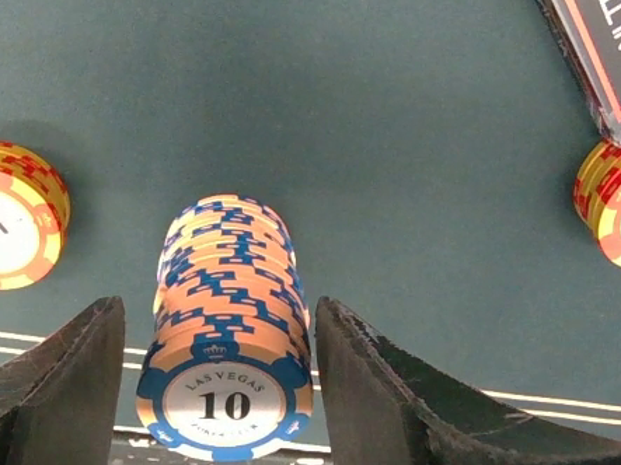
**Question:** What distance is the point at x=131, y=320 from the camera at? Reply in plain English.
**Answer:** The photo places the point at x=131, y=320 at a depth of 205 mm.

**Question:** How much distance lies between the point at x=210, y=101 and the point at x=609, y=16, point to point? Reply in plain English.
**Answer:** The real-world distance between the point at x=210, y=101 and the point at x=609, y=16 is approximately 103 mm.

**Question:** What's the straight distance from the point at x=618, y=90 over to the point at x=192, y=123? Reply in plain English.
**Answer:** In the real scene, the point at x=618, y=90 and the point at x=192, y=123 are separated by 114 mm, point to point.

